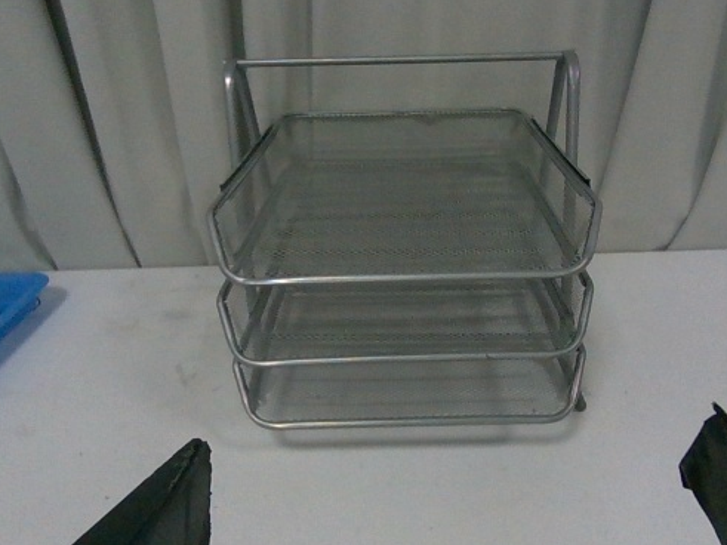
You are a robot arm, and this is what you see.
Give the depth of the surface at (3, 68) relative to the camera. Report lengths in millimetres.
I'd estimate 623 millimetres.
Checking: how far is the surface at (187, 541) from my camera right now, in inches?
Roughly 3.4 inches.
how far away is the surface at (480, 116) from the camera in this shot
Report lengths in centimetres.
65.6 centimetres from the camera.
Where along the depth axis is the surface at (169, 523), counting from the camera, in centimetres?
The camera is 8.1 centimetres from the surface at (169, 523).
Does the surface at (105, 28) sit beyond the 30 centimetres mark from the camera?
yes
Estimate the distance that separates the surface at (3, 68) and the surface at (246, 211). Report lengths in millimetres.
~351 millimetres
